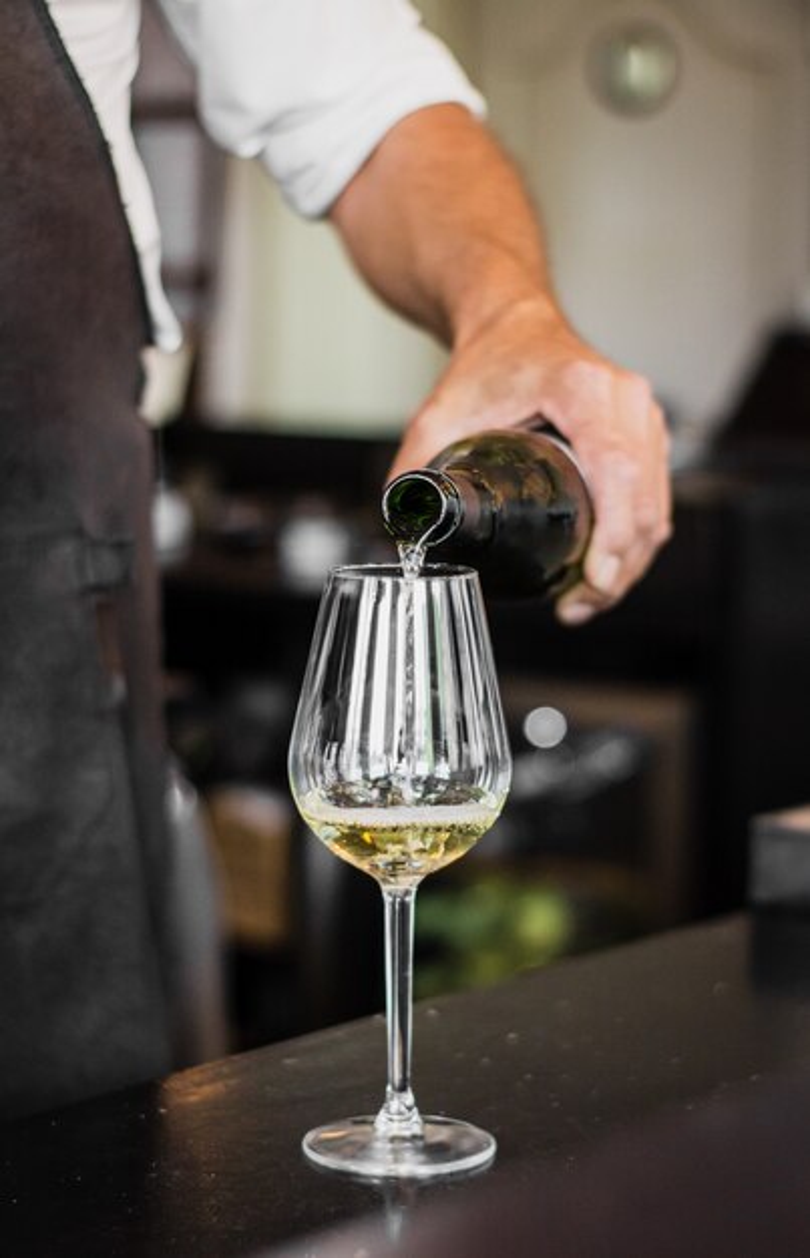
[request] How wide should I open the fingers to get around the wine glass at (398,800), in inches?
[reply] ~2.7 inches
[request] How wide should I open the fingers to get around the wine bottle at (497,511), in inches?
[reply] ~3.3 inches
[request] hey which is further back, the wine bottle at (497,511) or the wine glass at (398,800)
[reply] The wine bottle
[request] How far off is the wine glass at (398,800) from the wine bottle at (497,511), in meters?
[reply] ~0.207 meters
